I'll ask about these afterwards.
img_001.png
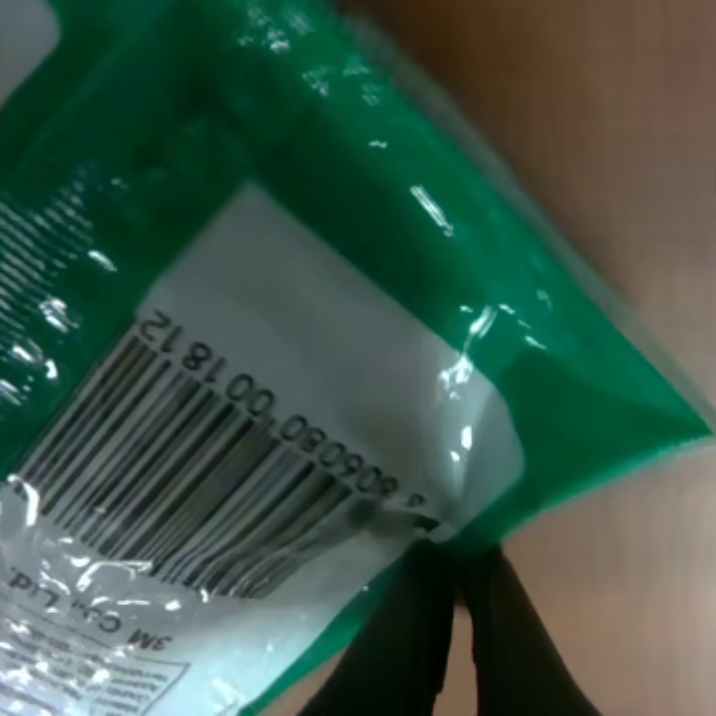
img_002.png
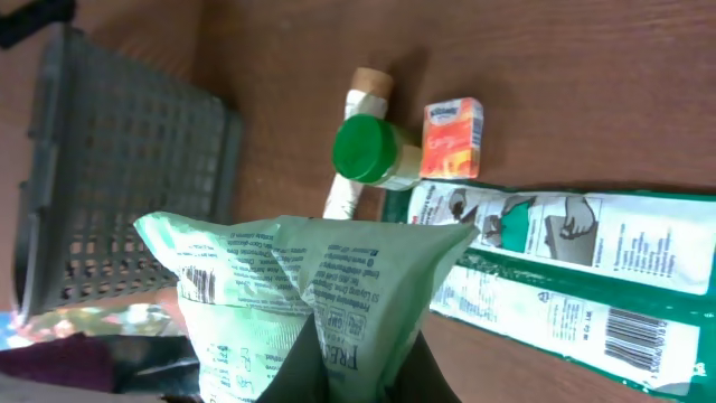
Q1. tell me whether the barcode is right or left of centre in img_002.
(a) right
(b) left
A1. a

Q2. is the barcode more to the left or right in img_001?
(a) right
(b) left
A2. b

